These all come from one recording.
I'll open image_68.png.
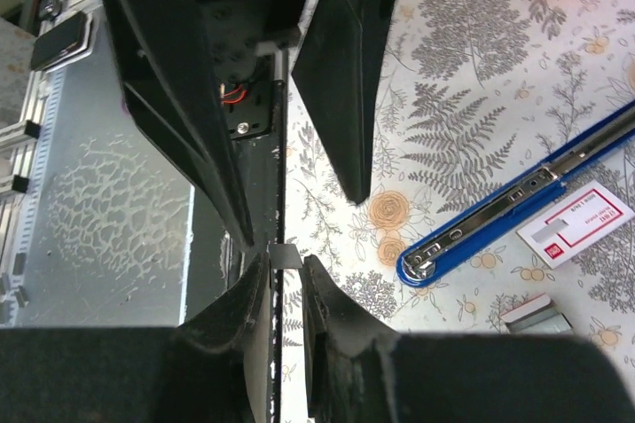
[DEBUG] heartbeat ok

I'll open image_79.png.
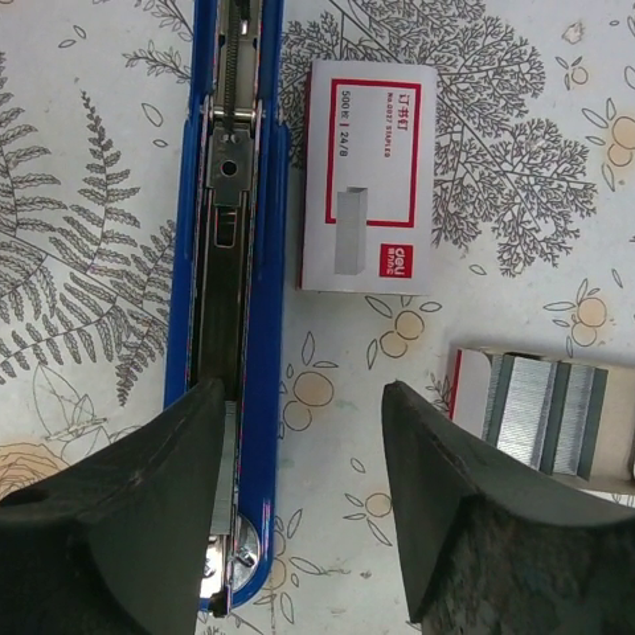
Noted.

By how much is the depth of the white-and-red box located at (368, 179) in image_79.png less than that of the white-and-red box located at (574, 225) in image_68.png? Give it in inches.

5 inches

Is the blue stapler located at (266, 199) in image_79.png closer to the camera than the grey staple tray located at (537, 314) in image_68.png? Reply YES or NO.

YES

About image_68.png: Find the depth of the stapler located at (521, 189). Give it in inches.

12 inches

